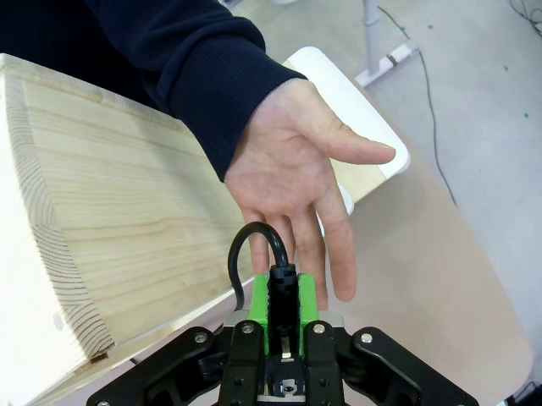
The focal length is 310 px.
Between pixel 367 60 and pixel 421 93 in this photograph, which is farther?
pixel 421 93

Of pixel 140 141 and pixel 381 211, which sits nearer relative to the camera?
pixel 140 141

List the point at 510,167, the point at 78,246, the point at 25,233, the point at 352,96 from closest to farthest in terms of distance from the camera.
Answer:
the point at 25,233 → the point at 78,246 → the point at 352,96 → the point at 510,167

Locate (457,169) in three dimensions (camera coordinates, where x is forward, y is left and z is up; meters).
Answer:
(1.143, -0.804, 0.174)

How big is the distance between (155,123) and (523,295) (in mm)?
1547

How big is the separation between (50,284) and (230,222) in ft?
0.671

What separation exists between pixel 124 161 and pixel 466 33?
1624mm

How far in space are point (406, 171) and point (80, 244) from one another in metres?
0.370

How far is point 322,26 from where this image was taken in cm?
137.6

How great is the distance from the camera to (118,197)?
175 millimetres

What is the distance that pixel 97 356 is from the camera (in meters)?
0.101

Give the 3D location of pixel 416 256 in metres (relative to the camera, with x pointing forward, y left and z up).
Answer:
(0.368, -0.190, -0.062)

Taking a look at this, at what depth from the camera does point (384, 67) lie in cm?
121.9

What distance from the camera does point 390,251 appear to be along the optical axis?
1.243ft

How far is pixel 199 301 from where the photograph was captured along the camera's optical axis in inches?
7.19

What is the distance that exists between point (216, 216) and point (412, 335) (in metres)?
0.308

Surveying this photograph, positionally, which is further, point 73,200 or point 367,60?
point 367,60

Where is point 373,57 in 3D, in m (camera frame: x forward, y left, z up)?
(1.062, -0.407, 0.605)

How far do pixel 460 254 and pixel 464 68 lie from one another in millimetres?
1237

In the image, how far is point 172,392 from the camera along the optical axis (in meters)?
0.081

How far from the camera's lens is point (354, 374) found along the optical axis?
0.307 feet

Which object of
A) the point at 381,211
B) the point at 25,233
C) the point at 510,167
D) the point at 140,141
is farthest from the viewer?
the point at 510,167

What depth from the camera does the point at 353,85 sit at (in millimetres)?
344
